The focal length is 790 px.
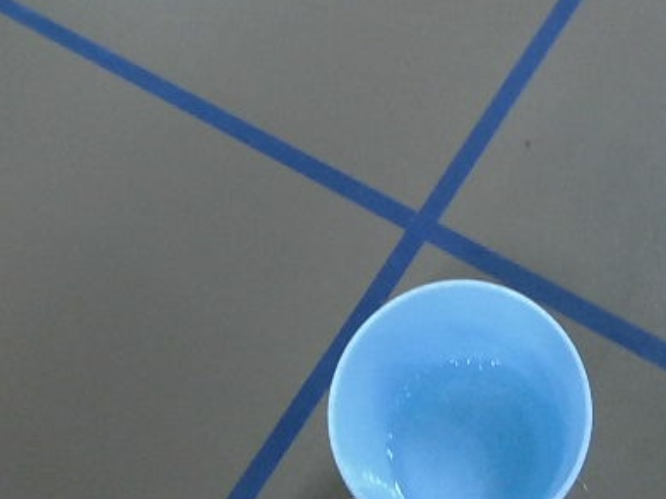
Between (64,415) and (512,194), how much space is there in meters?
0.217

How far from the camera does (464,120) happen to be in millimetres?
361

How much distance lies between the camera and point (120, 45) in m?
0.427

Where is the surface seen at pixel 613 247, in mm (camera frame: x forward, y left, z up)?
(322, -117, 1)

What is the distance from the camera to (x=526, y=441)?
298 millimetres

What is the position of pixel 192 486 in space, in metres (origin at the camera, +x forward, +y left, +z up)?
(0.327, 0.057, -0.096)

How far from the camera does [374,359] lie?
0.910 ft

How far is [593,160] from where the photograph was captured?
1.112 ft

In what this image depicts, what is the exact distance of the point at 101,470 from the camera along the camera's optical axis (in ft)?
1.112

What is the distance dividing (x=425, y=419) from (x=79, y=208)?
0.655ft

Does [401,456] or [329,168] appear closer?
[401,456]

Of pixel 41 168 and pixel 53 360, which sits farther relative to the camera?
pixel 41 168

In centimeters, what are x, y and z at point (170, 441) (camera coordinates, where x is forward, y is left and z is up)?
(33.7, 6.7, -8.0)

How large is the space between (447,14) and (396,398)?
0.194 metres

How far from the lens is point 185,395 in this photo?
1.126 ft

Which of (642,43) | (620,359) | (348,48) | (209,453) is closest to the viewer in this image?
(620,359)

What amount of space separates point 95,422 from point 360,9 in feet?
0.766

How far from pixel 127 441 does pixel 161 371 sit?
0.032 metres

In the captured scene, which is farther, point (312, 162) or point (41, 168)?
point (41, 168)

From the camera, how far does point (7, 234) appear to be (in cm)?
39.7

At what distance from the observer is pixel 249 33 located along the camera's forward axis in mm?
410

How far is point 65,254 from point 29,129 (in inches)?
3.13

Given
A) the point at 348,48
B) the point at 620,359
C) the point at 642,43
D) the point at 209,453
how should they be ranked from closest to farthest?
1. the point at 620,359
2. the point at 209,453
3. the point at 642,43
4. the point at 348,48
